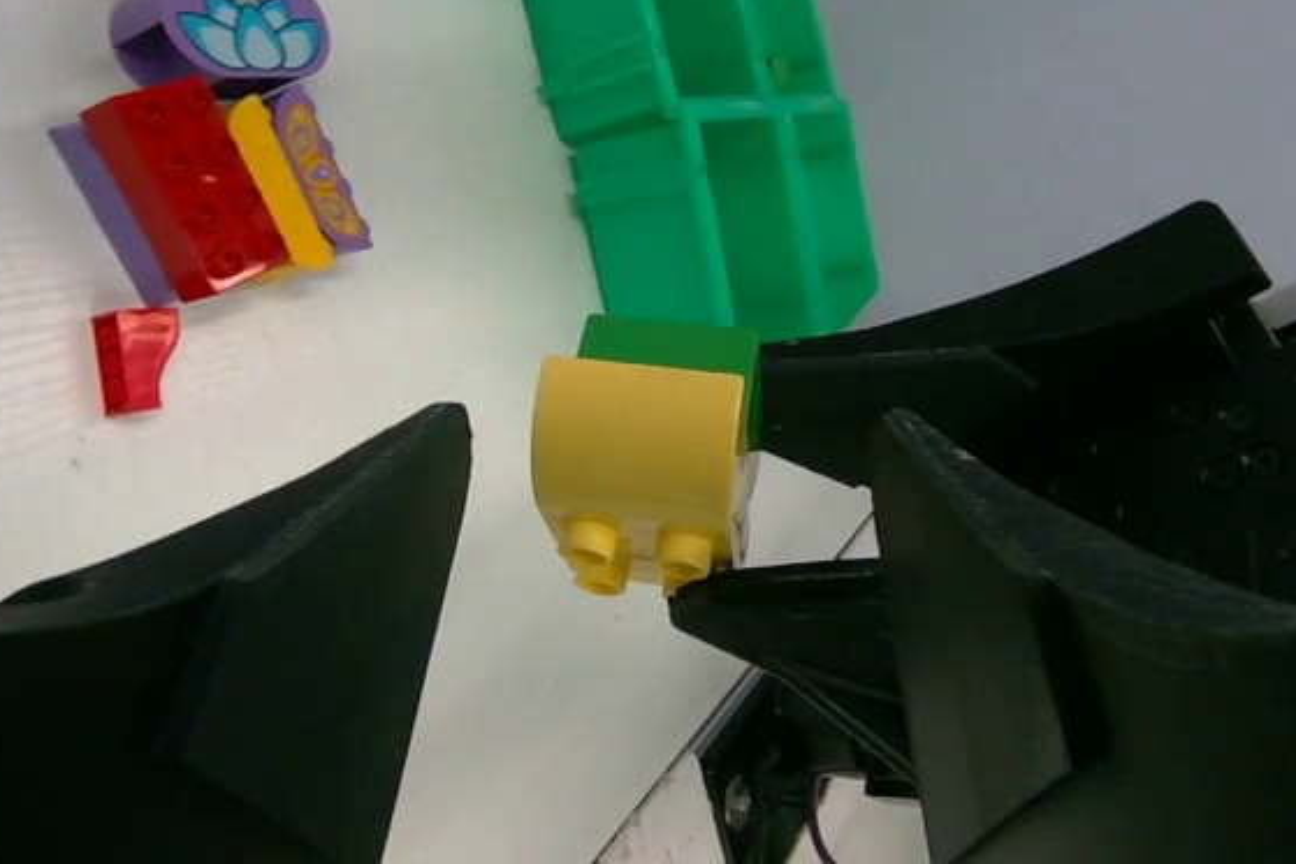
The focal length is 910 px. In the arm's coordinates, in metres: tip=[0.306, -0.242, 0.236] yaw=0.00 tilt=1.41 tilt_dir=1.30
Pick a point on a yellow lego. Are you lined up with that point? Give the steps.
Yellow lego: at (638, 445)
Where the gripper would land if lowered vertically: (27, 523)
Gap right in the picture ≈ -0.013 m (measured in the arm's xy plane; from this camera angle, the point appears right of the landing spot)
Gap up in the picture ≈ -0.006 m (measured in the arm's xy plane; from this camera angle, the point appears above the landing spot)
Picture right, in the arm's axes = (cos(yaw), sin(yaw)) = (cos(0.00), sin(0.00)) = (1.000, 0.000)
Picture up, in the arm's axes = (-sin(yaw), cos(yaw)) = (0.000, 1.000)
Move = gap right · picture right + gap up · picture up = -0.013 · (1.000, 0.000) + (-0.006) · (0.000, 1.000) = (-0.013, -0.006) m
Target = tip + move = (0.306, -0.242) + (-0.013, -0.006) = (0.293, -0.248) m
Length of the move = √((-0.013)² + (-0.006)²) = 0.014 m
Lined up (within 0.02 m)? 0.014 < 0.02, so yes
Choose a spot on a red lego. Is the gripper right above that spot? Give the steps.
Red lego: at (168, 151)
Where the gripper would land if lowered vertically: (27, 523)
Gap right in the picture ≈ -0.008 m (measured in the arm's xy plane; from this camera angle, the point appears right of the landing spot)
Gap up in the picture ≈ 0.104 m
Picture right, in the arm's axes = (cos(yaw), sin(yaw)) = (cos(0.00), sin(0.00)) = (1.000, 0.000)
Picture up, in the arm's axes = (-sin(yaw), cos(yaw)) = (0.000, 1.000)
Move = gap right · picture right + gap up · picture up = -0.008 · (1.000, 0.000) + 0.104 · (0.000, 1.000) = (-0.008, 0.104) m
Target = tip + move = (0.306, -0.242) + (-0.008, 0.104) = (0.298, -0.138) m
Length of the move = √((-0.008)² + 0.104²) = 0.104 m
Lined up (within 0.02 m)? 0.104 ≥ 0.02, so no
